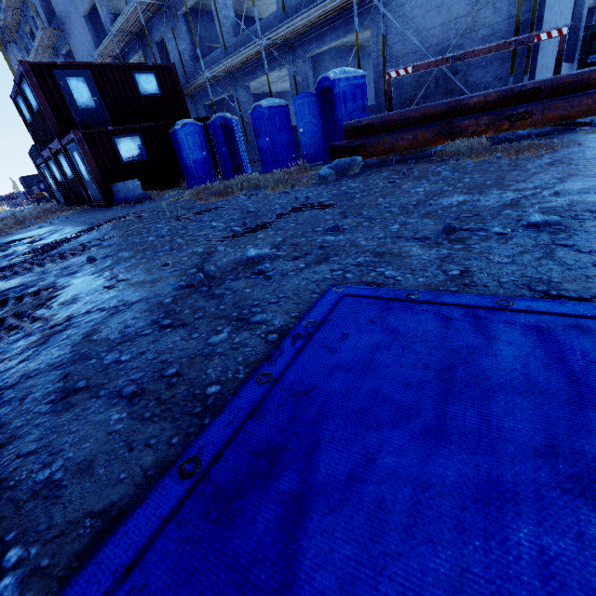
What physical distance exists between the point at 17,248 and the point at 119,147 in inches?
242

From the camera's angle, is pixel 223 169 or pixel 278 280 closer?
pixel 278 280

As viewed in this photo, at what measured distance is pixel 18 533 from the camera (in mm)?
845

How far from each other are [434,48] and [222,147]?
7887 mm

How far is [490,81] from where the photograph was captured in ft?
27.9

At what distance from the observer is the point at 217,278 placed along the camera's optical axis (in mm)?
2346

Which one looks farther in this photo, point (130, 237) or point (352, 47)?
point (352, 47)

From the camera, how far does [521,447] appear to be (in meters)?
0.77

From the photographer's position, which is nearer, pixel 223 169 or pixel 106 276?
pixel 106 276

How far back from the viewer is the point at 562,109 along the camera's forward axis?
19.6 feet

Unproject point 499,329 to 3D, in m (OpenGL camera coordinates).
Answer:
(0.80, -0.12, -1.18)

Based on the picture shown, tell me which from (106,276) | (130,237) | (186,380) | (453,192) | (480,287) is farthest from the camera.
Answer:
(130,237)

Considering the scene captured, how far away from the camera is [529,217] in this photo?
2.08 m

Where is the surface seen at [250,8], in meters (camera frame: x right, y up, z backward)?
(-2.78, 17.09, -17.61)

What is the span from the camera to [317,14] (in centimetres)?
971

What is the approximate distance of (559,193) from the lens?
2643 millimetres

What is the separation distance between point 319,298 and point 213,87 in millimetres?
18328

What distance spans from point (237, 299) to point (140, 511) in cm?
127

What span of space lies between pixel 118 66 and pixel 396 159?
1316cm

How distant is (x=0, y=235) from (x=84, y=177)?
157 inches

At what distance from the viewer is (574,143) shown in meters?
4.39

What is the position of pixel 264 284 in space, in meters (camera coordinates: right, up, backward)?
(-0.24, 0.09, -2.07)

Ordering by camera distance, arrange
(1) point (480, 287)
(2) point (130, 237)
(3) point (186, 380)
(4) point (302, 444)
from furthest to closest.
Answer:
(2) point (130, 237)
(1) point (480, 287)
(3) point (186, 380)
(4) point (302, 444)
